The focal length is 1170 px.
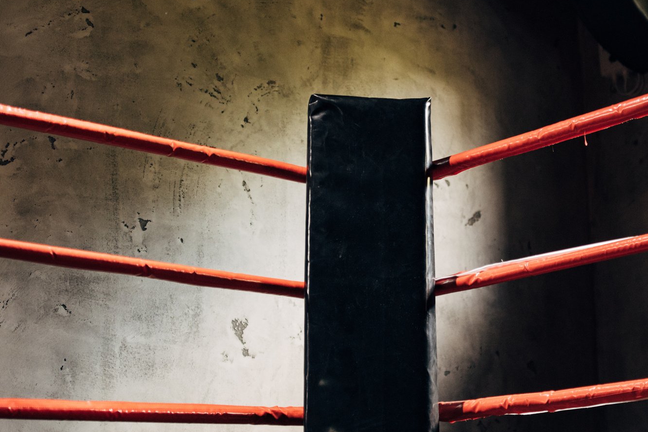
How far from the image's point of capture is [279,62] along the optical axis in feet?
11.6

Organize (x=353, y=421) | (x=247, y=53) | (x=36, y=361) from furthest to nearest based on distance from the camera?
(x=247, y=53)
(x=36, y=361)
(x=353, y=421)

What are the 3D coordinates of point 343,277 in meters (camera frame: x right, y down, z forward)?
(0.03, 0.09, 1.64)

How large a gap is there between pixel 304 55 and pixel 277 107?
217mm

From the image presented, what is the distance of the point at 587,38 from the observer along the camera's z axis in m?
4.40

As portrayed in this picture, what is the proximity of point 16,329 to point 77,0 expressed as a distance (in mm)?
898

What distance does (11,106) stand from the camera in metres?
2.71

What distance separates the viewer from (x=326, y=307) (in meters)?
1.63

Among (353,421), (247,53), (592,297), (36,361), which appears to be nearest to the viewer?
(353,421)

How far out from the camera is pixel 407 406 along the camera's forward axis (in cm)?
158

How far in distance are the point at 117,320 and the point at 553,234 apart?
1753 millimetres

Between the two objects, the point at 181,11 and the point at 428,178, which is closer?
the point at 428,178

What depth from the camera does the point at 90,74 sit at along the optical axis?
3.13 meters

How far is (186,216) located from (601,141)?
5.82 feet

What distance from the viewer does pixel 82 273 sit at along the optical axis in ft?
9.77

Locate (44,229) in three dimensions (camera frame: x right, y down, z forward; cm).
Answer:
(-69, 3, 297)

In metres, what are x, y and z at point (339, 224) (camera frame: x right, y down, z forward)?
(0.02, 0.01, 1.67)

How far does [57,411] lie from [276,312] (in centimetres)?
179

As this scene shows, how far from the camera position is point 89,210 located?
305 cm

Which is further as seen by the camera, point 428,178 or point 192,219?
point 192,219

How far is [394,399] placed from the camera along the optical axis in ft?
5.21

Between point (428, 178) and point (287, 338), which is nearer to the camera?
point (428, 178)

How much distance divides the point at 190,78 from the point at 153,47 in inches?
5.3
